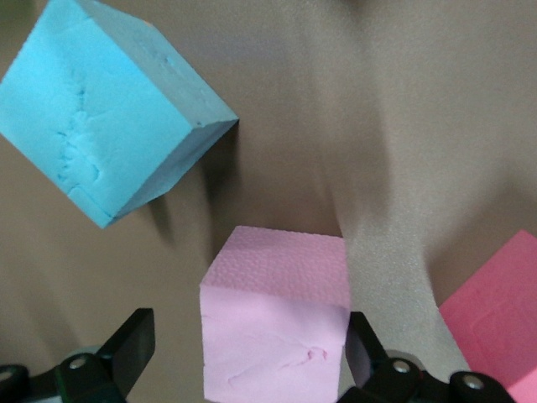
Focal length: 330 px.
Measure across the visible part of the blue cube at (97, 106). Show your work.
True size ≈ 8.0 cm
Opposite edges: (37, 167), (165, 38)
Size in pixels = √((165 - 37)² + (167 - 38)²) = 182 px
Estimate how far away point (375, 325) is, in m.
0.19
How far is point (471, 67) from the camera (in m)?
0.14
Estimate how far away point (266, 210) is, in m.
0.18
